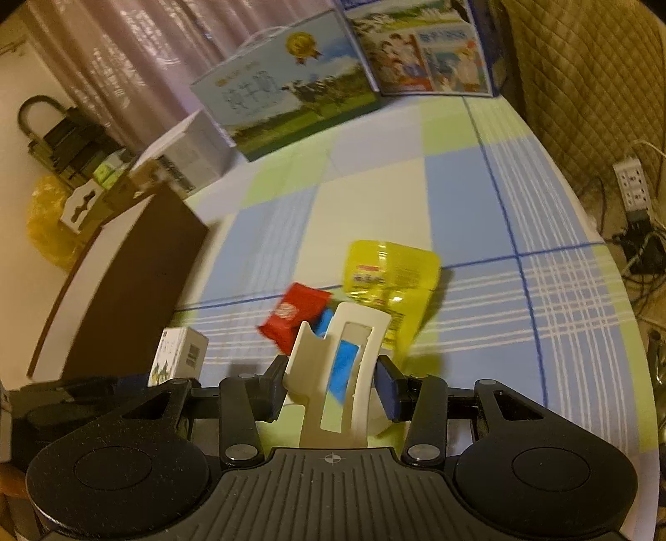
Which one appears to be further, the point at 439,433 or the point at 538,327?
the point at 538,327

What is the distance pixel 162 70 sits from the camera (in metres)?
1.142

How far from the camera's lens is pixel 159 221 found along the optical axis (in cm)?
38.6

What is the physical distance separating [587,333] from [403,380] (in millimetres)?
175

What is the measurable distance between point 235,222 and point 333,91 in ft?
0.890

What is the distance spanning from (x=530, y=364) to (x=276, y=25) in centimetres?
152.1

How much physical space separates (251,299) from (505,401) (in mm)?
304

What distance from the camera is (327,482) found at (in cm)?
4.9

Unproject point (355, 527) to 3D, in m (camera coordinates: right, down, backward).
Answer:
(0.003, 0.038, -0.038)

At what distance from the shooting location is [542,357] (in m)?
0.179

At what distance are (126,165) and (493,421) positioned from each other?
1666mm

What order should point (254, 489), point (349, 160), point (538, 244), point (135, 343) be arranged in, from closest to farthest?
1. point (254, 489)
2. point (538, 244)
3. point (135, 343)
4. point (349, 160)

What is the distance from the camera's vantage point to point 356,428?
0.115 meters

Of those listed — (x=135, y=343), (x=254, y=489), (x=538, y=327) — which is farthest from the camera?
(x=135, y=343)

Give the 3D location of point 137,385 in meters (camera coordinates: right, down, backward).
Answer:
(-0.168, 0.085, -0.217)

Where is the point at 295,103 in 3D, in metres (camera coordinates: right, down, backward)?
(-0.065, -0.313, -0.464)

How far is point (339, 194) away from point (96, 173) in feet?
5.012

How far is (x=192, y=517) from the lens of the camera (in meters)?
0.037

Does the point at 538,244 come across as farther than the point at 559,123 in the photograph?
No

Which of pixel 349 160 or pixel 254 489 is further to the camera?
pixel 349 160

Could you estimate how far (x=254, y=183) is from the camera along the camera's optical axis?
505mm

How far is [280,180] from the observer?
1.533ft

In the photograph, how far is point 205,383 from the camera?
0.301 m
